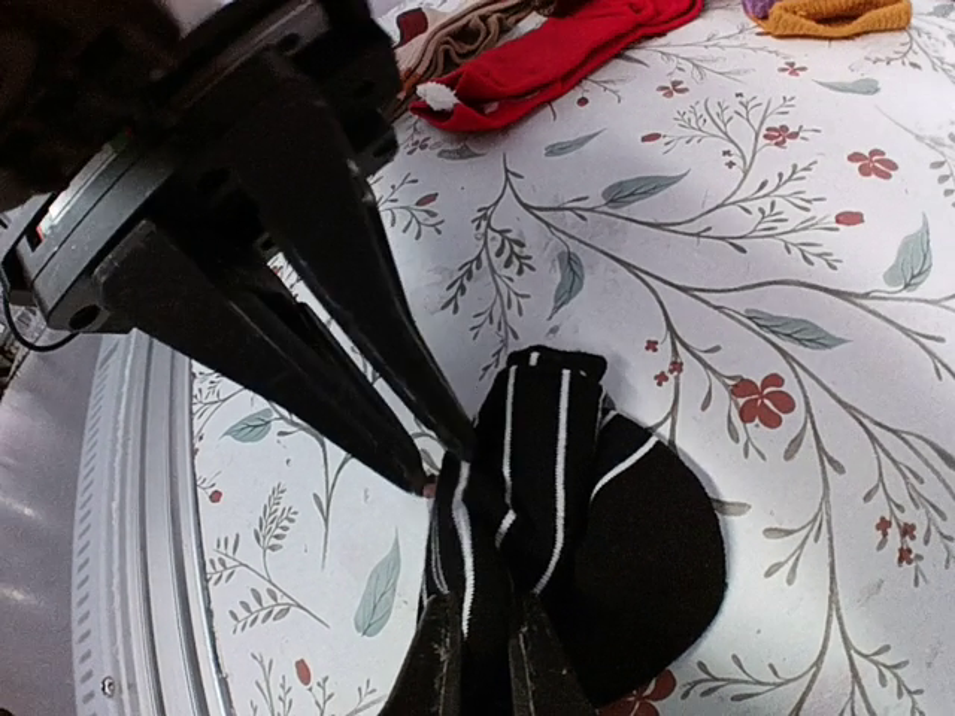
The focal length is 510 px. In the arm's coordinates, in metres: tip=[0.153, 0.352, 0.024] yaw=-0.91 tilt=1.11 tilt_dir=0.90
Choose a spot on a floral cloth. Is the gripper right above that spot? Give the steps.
Floral cloth: at (724, 220)
Spot straight below the gripper: (486, 614)
Offset right in the image: about 0.075 m
Offset up in the image: about 0.103 m
Image right, in the arm's axes = (cos(yaw), sin(yaw)) = (cos(-0.91), sin(-0.91)) = (0.614, -0.790)
Image up, in the arm's axes = (-sin(yaw), cos(yaw)) = (0.790, 0.614)
Move = offset right * image right + offset up * image up = 0.075 * (0.614, -0.790) + 0.103 * (0.790, 0.614) = (0.127, 0.004) m
Target = tip + move = (0.153, 0.352) + (0.127, 0.004) = (0.280, 0.356) m
Length of the move = sqrt(0.127^2 + 0.004^2) = 0.127 m
Lined up (within 0.02 m)? 0.127 >= 0.02, so no
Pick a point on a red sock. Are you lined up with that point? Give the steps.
Red sock: at (525, 73)
Spot straight below the gripper: (486, 614)
Offset right in the image: about 0.025 m
Offset up in the image: about 0.225 m
Image right, in the arm's axes = (cos(yaw), sin(yaw)) = (cos(-0.91), sin(-0.91)) = (0.614, -0.790)
Image up, in the arm's axes = (-sin(yaw), cos(yaw)) = (0.790, 0.614)
Move = offset right * image right + offset up * image up = 0.025 * (0.614, -0.790) + 0.225 * (0.790, 0.614) = (0.193, 0.118) m
Target = tip + move = (0.153, 0.352) + (0.193, 0.118) = (0.346, 0.470) m
Length of the move = sqrt(0.193^2 + 0.118^2) = 0.226 m
Lined up (within 0.02 m)? 0.226 >= 0.02, so no
